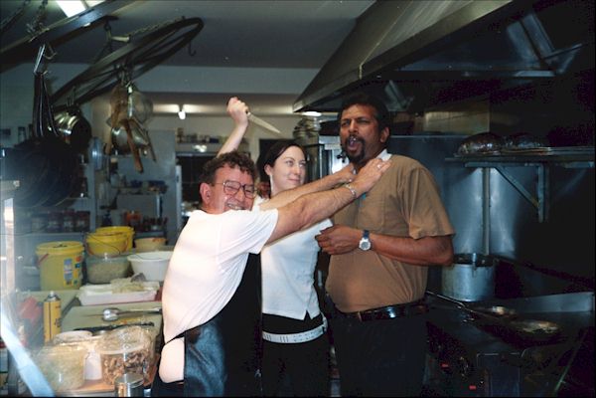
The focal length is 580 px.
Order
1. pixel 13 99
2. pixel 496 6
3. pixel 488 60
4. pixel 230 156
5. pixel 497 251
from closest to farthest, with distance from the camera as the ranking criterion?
pixel 496 6 < pixel 230 156 < pixel 488 60 < pixel 497 251 < pixel 13 99

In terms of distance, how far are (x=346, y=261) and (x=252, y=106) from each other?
21.2 feet

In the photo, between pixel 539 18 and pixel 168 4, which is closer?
pixel 539 18

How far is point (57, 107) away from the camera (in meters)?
4.72

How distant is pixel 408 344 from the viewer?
222cm

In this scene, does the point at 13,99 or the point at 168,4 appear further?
the point at 13,99

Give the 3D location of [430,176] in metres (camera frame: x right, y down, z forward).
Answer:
(0.51, -0.09, 2.23)

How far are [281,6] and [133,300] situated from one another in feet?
7.57

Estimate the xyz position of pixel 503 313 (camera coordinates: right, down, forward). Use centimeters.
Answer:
(92, 51, 260)

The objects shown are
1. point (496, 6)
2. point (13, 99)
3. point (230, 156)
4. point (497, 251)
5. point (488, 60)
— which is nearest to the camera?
point (496, 6)

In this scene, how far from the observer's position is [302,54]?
5.85 meters

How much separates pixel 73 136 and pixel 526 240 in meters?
3.43

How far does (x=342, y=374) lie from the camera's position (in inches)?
94.3

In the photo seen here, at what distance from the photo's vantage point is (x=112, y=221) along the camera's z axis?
674 cm

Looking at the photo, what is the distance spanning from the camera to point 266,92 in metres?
6.80

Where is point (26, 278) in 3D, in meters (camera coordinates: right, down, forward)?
(-1.69, 0.49, 3.61)

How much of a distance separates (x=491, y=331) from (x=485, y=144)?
116cm

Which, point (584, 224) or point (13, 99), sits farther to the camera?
point (13, 99)

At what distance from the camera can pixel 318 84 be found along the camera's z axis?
14.1ft

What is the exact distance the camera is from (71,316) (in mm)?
2654

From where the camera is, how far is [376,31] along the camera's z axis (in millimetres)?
3510

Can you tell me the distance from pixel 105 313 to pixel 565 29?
2.45 meters

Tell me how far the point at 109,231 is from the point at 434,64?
2.47 meters
